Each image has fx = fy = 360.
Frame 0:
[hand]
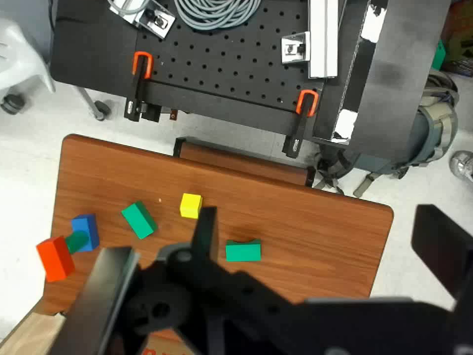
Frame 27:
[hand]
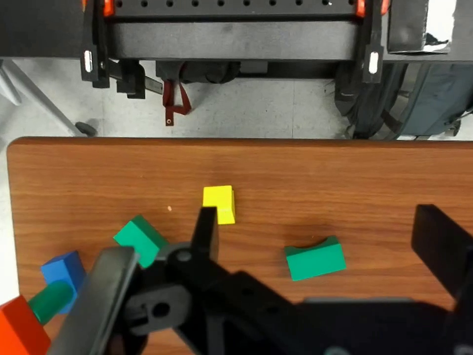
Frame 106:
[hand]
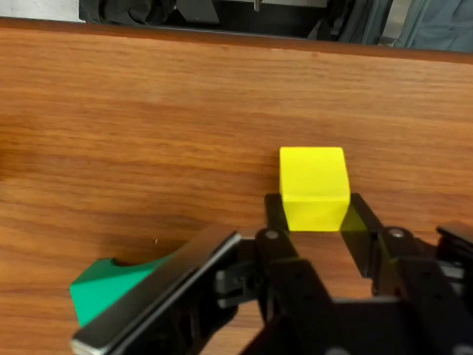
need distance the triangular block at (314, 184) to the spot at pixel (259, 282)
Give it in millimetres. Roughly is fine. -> about 56 mm
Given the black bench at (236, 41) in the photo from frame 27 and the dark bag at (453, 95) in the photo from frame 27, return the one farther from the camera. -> the dark bag
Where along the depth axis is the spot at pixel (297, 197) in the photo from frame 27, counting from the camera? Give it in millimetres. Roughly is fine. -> about 402 mm
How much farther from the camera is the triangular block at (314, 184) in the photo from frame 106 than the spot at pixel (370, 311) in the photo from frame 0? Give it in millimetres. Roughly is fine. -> 67 mm
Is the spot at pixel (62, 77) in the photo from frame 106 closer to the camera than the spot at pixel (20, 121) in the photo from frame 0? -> yes
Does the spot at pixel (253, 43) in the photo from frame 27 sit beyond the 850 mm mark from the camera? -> no
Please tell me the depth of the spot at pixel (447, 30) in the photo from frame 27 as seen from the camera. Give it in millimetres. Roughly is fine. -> about 331 mm
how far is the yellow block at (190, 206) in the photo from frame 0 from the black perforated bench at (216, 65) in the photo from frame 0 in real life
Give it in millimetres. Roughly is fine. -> about 232 mm
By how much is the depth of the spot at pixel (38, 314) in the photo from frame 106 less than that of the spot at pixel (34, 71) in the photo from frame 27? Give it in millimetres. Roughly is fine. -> 1029 mm
